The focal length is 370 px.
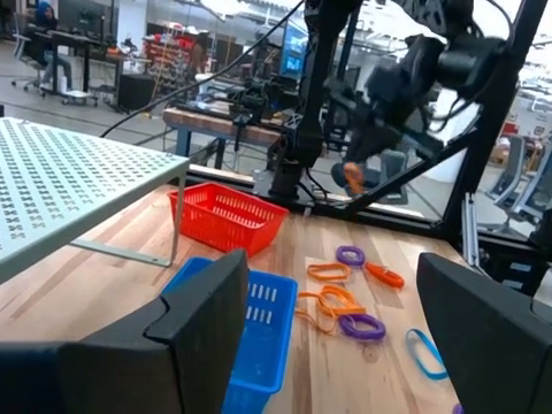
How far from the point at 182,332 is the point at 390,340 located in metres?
0.404

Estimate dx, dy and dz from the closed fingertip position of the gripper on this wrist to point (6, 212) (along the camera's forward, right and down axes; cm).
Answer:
(13.4, -18.6, -1.7)

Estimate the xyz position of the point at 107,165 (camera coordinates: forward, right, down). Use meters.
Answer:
(0.356, -0.156, -0.039)

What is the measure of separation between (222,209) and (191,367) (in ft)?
1.860

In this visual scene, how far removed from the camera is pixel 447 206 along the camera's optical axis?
0.763m

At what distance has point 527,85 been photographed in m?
2.835

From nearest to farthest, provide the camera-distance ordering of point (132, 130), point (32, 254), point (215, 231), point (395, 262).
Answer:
point (32, 254) < point (215, 231) < point (395, 262) < point (132, 130)

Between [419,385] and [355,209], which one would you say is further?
[355,209]

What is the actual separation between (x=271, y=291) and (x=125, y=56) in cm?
373.4

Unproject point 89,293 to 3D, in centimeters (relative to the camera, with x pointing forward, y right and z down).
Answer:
(38.0, -18.4, 8.6)

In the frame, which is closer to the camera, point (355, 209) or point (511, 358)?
point (511, 358)

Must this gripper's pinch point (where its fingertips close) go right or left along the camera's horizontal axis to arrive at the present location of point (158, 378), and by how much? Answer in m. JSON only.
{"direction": "left", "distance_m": 0.034}

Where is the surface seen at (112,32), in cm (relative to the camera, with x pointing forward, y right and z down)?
(348.8, -148.8, -158.9)

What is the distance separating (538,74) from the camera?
2799 millimetres

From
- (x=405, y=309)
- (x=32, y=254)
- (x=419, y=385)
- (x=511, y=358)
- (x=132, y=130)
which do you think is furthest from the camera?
(x=132, y=130)

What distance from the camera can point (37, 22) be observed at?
3657 mm

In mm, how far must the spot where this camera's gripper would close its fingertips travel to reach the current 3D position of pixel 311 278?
413

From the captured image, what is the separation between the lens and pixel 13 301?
34.8 centimetres

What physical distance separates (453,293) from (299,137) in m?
0.621

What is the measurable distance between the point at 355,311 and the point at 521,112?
321.5 cm

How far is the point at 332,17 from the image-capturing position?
61.4 centimetres

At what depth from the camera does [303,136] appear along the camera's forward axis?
2.257ft

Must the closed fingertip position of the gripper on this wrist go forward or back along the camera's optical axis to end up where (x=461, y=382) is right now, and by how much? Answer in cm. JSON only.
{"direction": "back", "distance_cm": 2.8}

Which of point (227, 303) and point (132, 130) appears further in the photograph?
point (132, 130)

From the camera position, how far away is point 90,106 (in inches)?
142.76

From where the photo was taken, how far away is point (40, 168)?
320mm

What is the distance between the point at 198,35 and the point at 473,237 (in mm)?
3191
